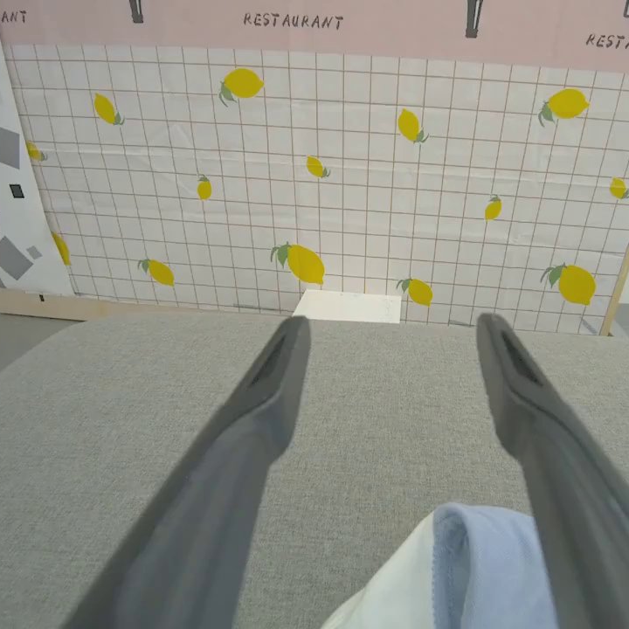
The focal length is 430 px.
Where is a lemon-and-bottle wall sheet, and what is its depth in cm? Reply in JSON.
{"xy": [213, 186], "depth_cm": 87.3}
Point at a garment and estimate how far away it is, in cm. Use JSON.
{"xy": [461, 579], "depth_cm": 20.5}
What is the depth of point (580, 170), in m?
0.803
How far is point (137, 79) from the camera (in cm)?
78.3
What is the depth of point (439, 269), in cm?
92.0
